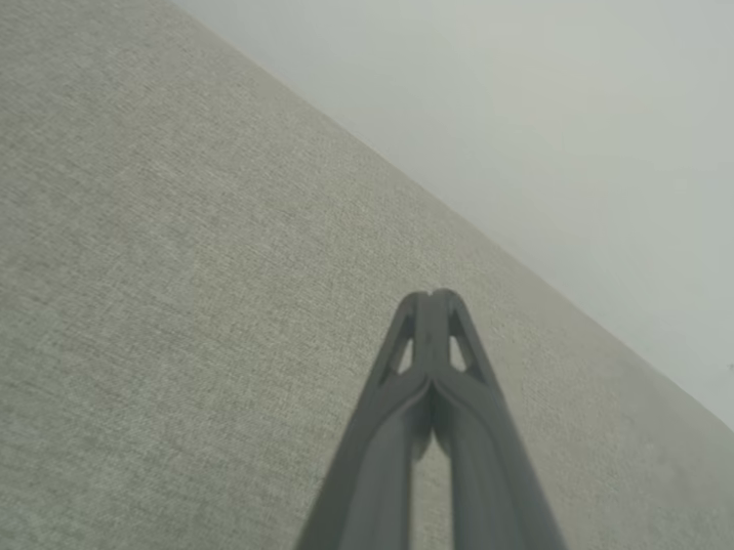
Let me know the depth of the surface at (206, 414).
approximately 19.6 centimetres
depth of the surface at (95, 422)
approximately 17.5 centimetres
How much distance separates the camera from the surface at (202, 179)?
approximately 27.4 centimetres
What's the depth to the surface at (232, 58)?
approximately 38.5 centimetres
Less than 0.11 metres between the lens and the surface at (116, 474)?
no
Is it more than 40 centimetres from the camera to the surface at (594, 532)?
no
